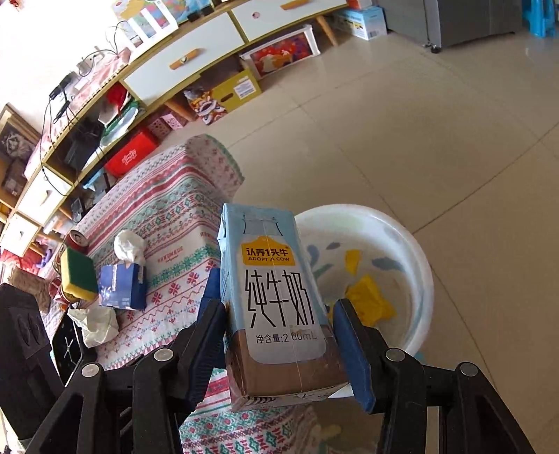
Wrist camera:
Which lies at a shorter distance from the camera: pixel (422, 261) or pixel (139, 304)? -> Pixel (422, 261), it seems.
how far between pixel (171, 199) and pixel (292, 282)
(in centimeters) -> approx 30.1 cm
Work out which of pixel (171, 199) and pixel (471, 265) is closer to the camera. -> Pixel (171, 199) is nearer.
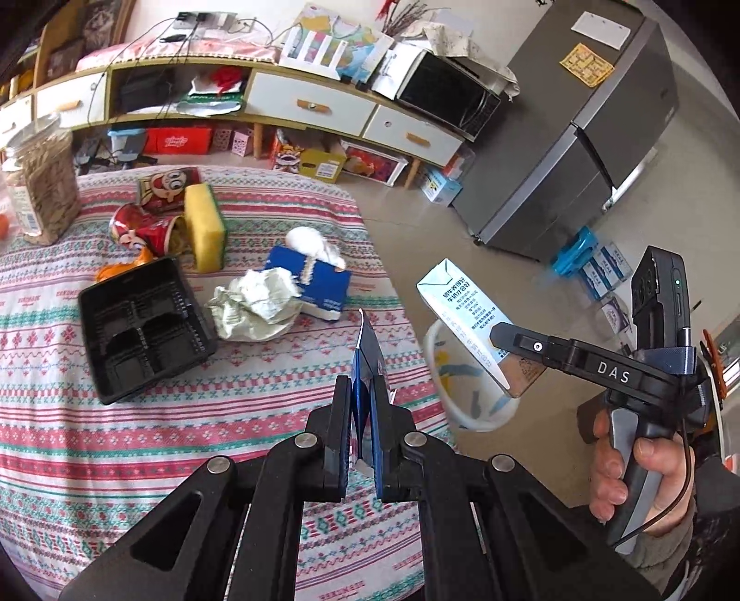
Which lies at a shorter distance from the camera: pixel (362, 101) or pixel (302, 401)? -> Pixel (302, 401), it seems.
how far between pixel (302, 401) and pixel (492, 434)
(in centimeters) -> approx 77.9 cm
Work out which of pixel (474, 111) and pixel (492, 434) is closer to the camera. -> Pixel (492, 434) is nearer.
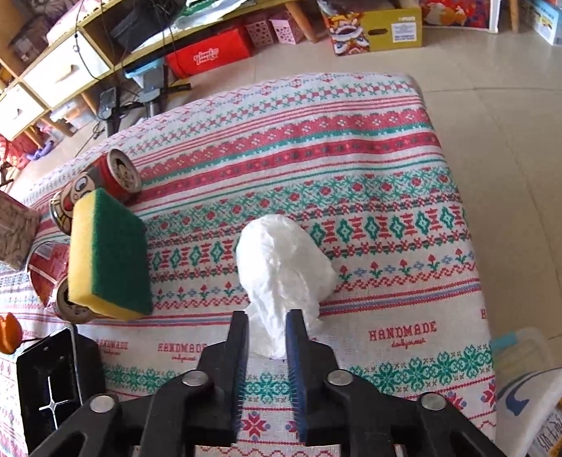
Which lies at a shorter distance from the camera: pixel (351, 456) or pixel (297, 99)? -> Pixel (351, 456), it seems.
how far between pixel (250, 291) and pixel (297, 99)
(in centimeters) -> approx 18.2 cm
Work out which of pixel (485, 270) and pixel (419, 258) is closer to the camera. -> Pixel (419, 258) is nearer.
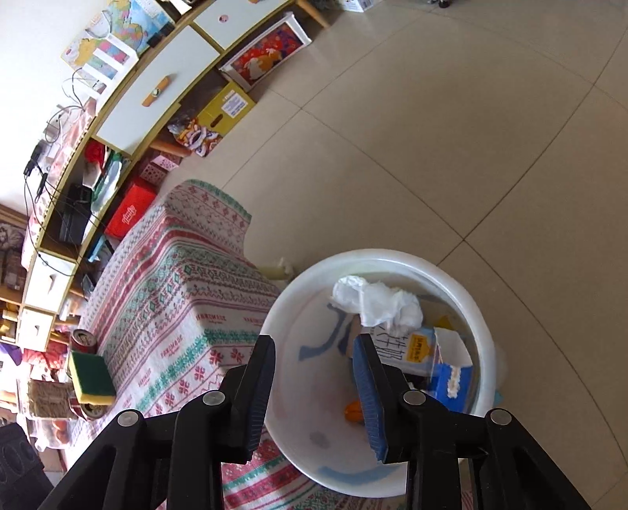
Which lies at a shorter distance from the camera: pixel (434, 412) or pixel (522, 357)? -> Pixel (434, 412), it seems.
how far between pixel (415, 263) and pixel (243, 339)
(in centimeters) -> approx 19.7 cm
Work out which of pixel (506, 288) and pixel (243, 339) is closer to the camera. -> Pixel (243, 339) is nearer.
